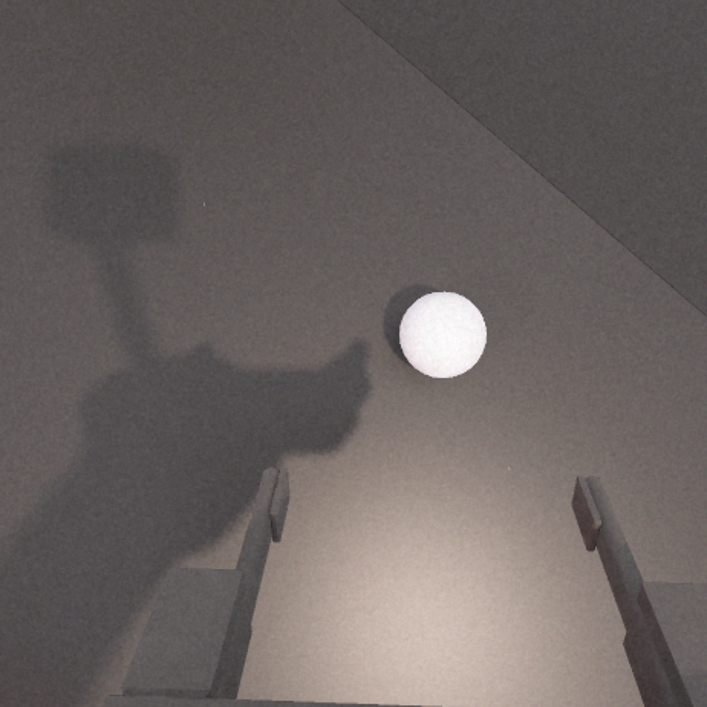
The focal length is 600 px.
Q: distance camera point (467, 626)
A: approx. 302 millimeters
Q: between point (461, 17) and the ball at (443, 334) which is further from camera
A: point (461, 17)
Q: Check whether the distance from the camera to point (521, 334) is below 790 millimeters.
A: yes
